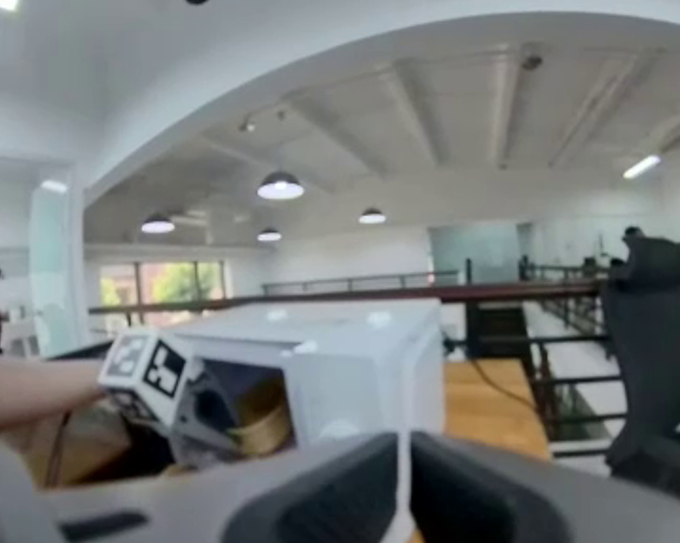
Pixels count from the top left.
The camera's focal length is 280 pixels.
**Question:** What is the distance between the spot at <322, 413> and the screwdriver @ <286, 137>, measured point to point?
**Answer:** This image doesn't seem to have a screwdriver in it.

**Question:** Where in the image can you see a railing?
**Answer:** <535, 292>

